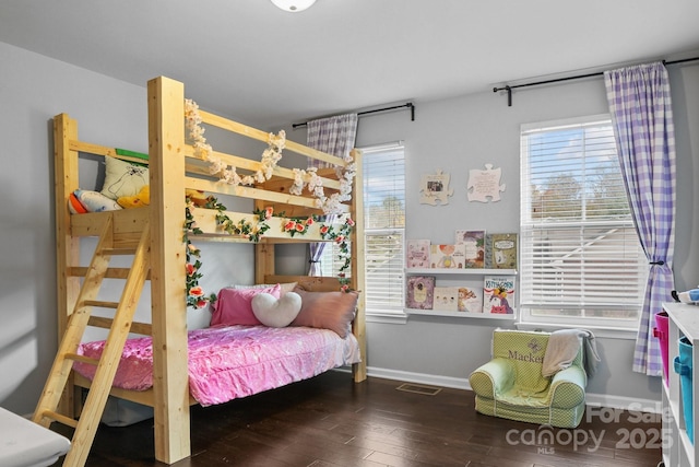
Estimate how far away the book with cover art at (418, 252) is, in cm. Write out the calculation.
Endpoints: (418, 239), (418, 268)
Physical size ≈ 26.1 cm
Apparent size = 268 − 239 = 29 px
Focal length ≈ 470 px
Distance = focal length × physical size / apparent size = 470 × 26.1 / 29 = 423.0 cm
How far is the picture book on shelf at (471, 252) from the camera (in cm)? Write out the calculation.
Endpoints: (470, 230), (470, 268)
Physical size ≈ 33.0 cm
Apparent size = 268 − 230 = 38 px
Distance = focal length × physical size / apparent size = 470 × 33.0 / 38 = 408.2 cm
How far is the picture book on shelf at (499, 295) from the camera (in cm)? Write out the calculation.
Endpoints: (499, 275), (499, 314)
Physical size ≈ 32.6 cm
Apparent size = 314 − 275 = 39 px
Distance = focal length × physical size / apparent size = 470 × 32.6 / 39 = 392.9 cm
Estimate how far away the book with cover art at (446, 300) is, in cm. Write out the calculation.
Endpoints: (433, 299), (457, 299)
Physical size ≈ 21.6 cm
Apparent size = 457 − 433 = 24 px
Distance = focal length × physical size / apparent size = 470 × 21.6 / 24 = 423.0 cm
